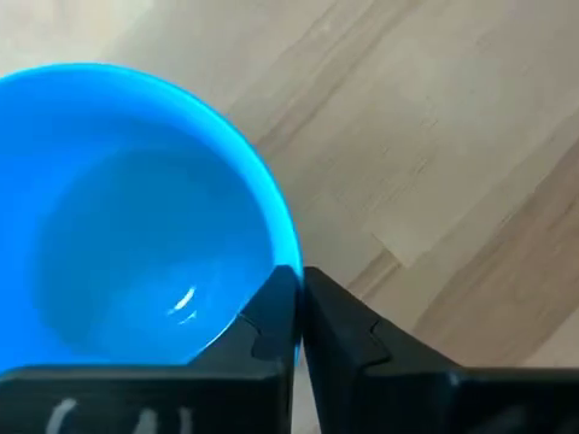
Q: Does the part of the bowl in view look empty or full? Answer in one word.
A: Empty
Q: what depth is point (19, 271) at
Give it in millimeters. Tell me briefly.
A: 130 mm, roughly.
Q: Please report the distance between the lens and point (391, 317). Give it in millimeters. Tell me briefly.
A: Point (391, 317) sits about 152 mm away.
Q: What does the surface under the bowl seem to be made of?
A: It seems to be made of wood, or something with a wood-grain look.
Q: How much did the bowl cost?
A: The photo doesn't show what the bowl cost, so I can't tell.
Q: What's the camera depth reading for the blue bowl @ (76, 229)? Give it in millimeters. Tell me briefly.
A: 139 mm.
